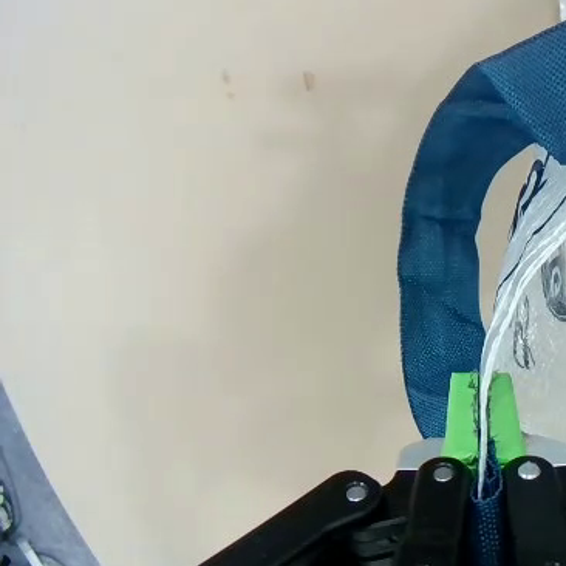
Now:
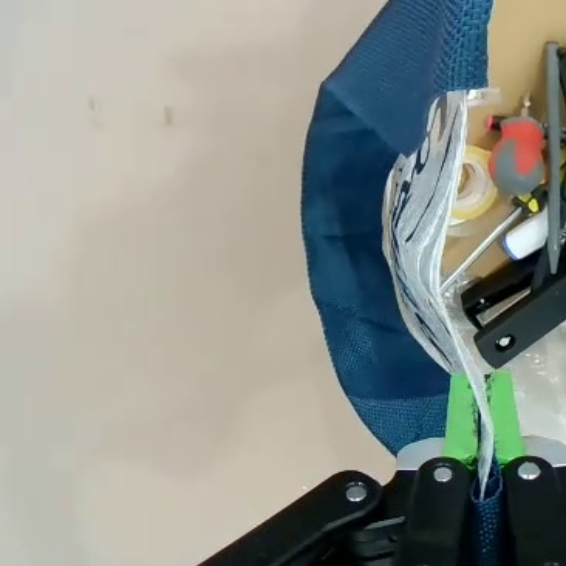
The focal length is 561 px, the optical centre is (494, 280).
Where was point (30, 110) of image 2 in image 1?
[157, 85]
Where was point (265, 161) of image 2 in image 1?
[419, 118]
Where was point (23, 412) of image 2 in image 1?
[158, 398]
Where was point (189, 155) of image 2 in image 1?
[337, 116]
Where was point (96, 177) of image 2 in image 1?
[236, 146]
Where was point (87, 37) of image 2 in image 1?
[215, 8]
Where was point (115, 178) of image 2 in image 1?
[256, 146]
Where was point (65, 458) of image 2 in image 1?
[204, 445]
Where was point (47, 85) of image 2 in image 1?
[174, 59]
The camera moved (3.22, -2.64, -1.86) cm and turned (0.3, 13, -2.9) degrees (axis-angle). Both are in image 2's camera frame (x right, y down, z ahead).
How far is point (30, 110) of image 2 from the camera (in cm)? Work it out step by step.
In image 1: (157, 85)
Lens distortion: too large to triangulate
Depth by eye ~ 27.7 cm
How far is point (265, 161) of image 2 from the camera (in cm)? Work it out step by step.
In image 1: (419, 118)
Lens distortion: too large to triangulate
Depth by eye ~ 33.9 cm
